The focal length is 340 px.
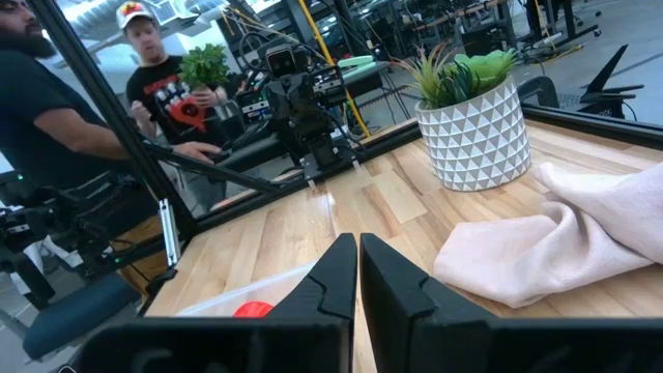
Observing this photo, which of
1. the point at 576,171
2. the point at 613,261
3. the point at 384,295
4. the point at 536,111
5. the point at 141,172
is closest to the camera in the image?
the point at 384,295

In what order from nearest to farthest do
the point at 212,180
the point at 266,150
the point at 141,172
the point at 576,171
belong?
the point at 576,171, the point at 141,172, the point at 212,180, the point at 266,150

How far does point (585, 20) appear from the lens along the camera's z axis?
433.1 cm

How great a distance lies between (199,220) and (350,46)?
42.30 inches

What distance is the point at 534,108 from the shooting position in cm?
60.9

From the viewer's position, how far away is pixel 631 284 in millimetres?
255

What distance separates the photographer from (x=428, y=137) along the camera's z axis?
47.2 cm

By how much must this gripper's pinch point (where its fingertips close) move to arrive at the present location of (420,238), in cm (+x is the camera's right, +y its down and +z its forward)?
(10.3, 4.3, 31.0)

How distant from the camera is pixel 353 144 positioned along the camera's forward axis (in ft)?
2.723

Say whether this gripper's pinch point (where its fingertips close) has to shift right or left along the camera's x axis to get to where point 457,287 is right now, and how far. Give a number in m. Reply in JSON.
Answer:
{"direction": "right", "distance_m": 0.111}

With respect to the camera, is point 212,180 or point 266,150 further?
point 266,150

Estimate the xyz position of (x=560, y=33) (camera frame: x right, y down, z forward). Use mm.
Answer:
(2786, -1860, 4008)

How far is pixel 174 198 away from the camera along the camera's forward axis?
2.480ft

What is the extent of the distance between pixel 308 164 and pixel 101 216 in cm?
48.0

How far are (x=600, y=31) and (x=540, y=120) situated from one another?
4.688m

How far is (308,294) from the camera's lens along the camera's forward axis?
0.218 feet

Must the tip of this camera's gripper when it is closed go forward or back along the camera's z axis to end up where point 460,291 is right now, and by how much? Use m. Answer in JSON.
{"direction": "forward", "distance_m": 0.202}

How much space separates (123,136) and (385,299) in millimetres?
761

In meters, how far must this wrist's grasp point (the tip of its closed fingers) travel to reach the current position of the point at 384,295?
0.030

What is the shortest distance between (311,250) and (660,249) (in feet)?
1.234

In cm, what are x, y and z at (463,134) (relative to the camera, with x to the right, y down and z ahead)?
(17.2, -7.0, 43.0)

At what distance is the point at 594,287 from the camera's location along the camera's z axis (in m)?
0.265

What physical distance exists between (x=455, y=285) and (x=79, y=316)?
1789mm

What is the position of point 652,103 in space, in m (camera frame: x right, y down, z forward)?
(2.094, -0.557, 2.171)

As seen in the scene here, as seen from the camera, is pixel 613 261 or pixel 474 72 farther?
pixel 474 72

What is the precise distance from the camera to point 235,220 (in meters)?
0.764

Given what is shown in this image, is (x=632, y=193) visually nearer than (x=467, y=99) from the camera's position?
Yes
